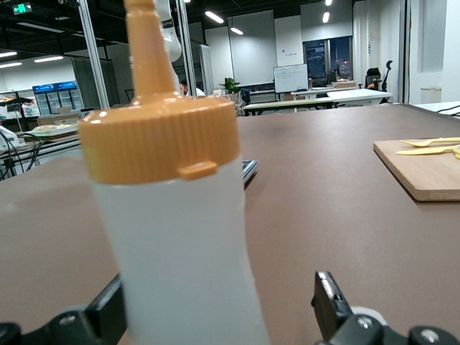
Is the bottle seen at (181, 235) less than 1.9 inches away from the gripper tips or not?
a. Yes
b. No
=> b
